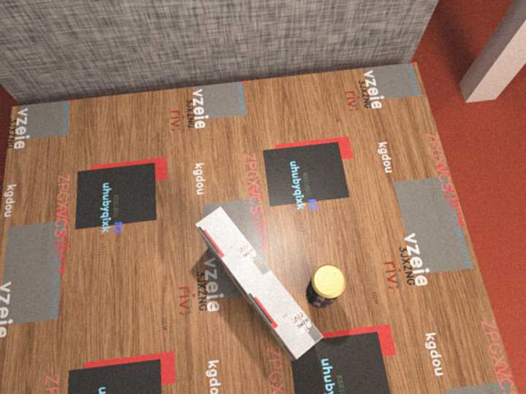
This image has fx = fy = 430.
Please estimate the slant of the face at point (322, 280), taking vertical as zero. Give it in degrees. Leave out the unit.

90

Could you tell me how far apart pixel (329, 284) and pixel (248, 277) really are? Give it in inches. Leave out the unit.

4.9

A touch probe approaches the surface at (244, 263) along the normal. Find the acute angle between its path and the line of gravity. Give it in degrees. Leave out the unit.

0

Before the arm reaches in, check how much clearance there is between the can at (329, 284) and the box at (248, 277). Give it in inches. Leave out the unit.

1.4

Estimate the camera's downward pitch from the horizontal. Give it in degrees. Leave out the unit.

68

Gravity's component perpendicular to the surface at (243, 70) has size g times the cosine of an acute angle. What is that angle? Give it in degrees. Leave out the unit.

90

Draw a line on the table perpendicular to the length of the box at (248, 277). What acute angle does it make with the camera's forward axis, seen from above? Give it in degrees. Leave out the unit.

52

